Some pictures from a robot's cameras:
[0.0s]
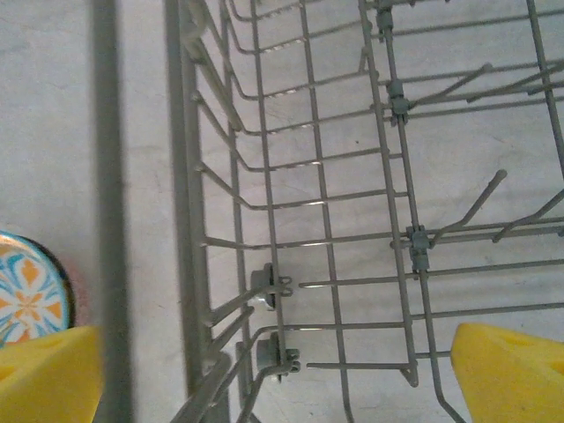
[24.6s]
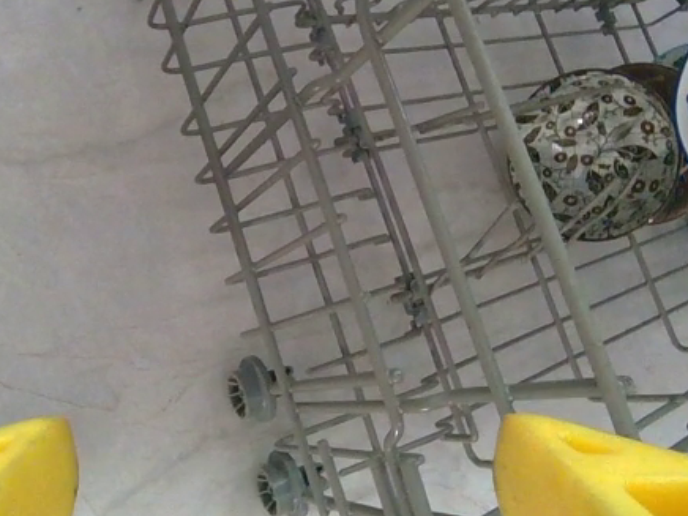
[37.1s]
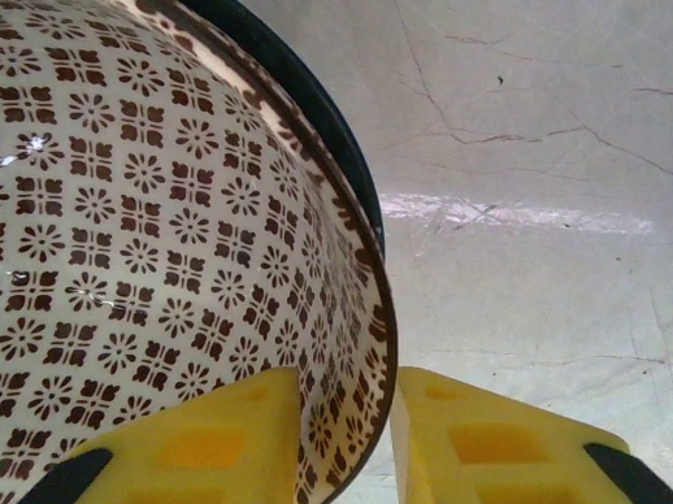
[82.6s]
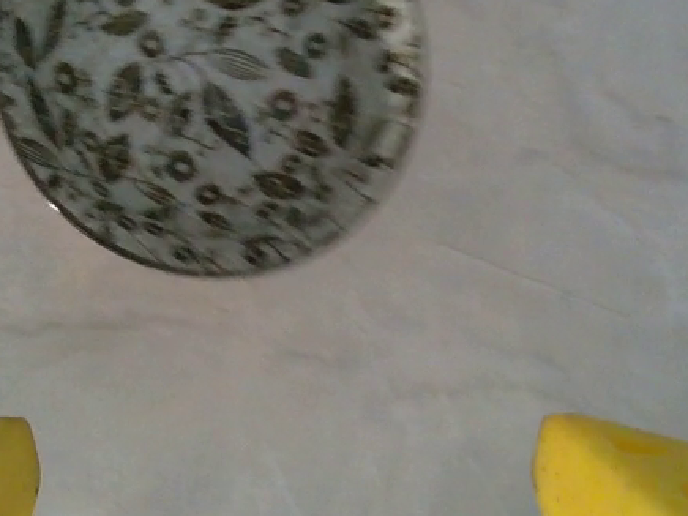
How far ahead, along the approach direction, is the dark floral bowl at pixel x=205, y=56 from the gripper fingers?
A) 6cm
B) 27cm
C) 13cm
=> C)
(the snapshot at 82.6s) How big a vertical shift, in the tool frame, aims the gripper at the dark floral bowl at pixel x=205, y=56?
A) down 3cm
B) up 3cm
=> B)
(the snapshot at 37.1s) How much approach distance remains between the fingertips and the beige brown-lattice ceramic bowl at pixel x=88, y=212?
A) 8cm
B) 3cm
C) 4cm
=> C)
